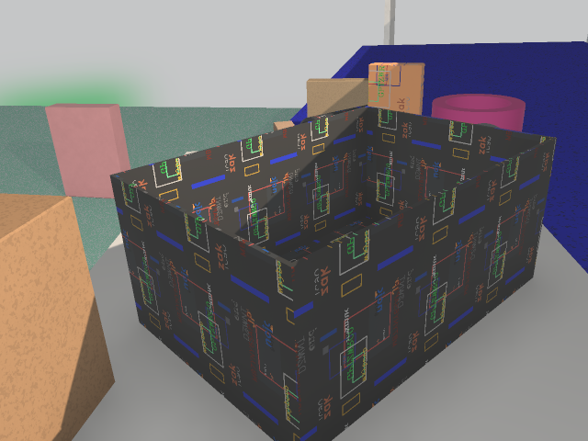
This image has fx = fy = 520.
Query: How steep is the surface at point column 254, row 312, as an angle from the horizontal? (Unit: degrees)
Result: 90°
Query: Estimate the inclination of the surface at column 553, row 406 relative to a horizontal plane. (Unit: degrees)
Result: 0°
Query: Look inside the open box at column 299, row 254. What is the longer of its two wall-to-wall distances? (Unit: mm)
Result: 210 millimetres
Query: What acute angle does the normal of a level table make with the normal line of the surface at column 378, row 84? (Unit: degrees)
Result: 90°
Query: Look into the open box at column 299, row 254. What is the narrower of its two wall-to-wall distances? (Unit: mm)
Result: 142 millimetres
